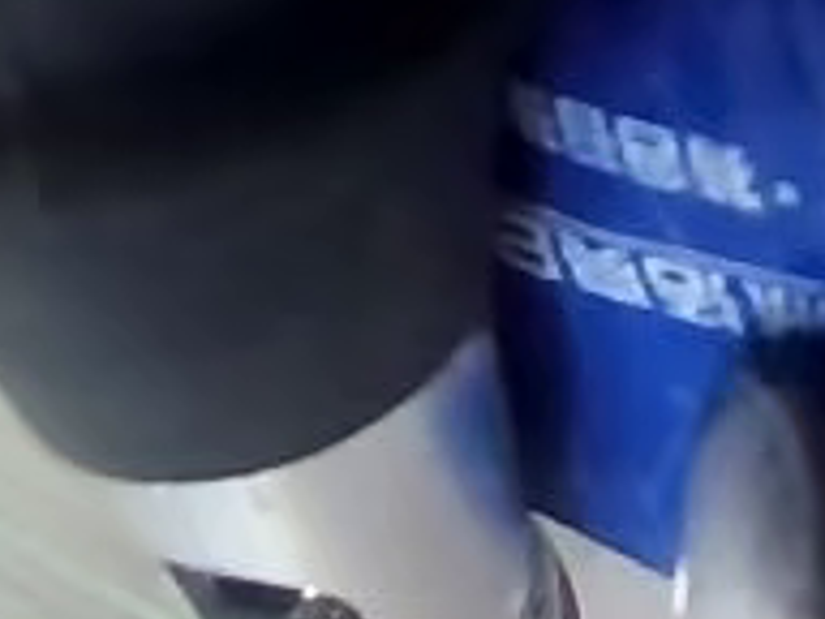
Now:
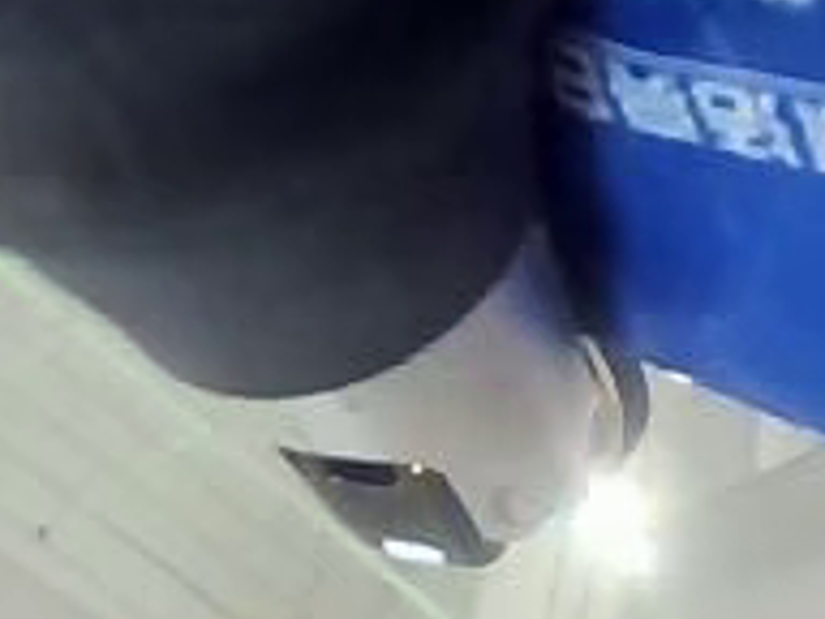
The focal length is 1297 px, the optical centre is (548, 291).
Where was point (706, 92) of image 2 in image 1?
moved
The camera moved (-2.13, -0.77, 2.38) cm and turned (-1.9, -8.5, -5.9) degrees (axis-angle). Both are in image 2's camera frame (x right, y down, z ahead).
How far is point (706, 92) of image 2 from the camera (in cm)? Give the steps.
Match in image 1: it moved, so can't triangulate
Depth by eye ≈ 7.7 cm
